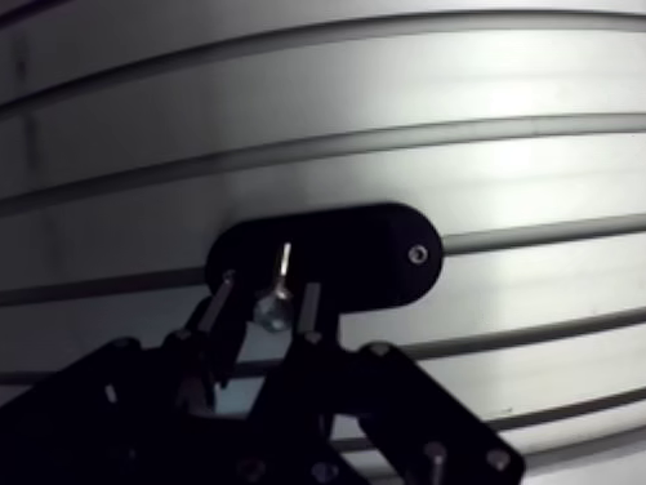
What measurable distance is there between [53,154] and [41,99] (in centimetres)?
3.1

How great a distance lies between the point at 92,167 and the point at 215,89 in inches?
2.83

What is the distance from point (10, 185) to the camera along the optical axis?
8.81 inches

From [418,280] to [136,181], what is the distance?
0.139m

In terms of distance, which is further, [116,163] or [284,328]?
[116,163]

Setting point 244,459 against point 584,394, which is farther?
point 584,394

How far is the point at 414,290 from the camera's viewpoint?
0.208 meters

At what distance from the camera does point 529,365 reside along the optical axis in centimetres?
22.6

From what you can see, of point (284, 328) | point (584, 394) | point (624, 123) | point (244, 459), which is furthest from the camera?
point (584, 394)

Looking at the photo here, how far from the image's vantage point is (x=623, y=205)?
20.5 cm

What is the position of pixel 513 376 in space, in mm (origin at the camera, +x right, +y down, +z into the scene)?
(95, 67, 227)

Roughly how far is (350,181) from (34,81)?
16.9 cm

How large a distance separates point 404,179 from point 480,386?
109 mm

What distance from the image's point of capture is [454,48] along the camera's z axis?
197 millimetres

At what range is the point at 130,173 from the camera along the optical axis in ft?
0.735

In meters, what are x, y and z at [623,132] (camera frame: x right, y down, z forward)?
(0.142, -0.054, 0.199)

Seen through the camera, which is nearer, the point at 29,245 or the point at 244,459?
the point at 244,459

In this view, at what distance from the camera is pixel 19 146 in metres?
0.219

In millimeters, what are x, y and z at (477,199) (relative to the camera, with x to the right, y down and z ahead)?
(68, -19, 211)

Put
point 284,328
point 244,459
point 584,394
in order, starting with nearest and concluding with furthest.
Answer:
point 244,459 → point 284,328 → point 584,394

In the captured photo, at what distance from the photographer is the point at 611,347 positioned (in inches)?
8.72

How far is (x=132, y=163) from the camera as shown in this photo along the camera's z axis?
21.7 centimetres

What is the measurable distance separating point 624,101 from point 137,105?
8.98 inches
